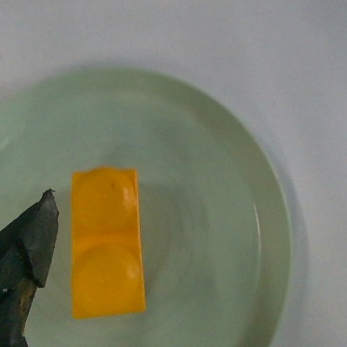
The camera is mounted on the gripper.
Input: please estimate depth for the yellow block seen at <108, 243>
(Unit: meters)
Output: I'd estimate 0.145 m.
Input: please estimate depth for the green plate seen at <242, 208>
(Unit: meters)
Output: I'd estimate 0.202 m.
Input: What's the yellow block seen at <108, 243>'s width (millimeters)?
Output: Close to 28 mm.
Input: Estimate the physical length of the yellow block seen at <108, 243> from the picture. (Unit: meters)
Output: Roughly 0.056 m at its longest.
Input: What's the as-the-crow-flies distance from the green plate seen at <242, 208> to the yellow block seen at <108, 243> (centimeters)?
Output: ~8.4 cm
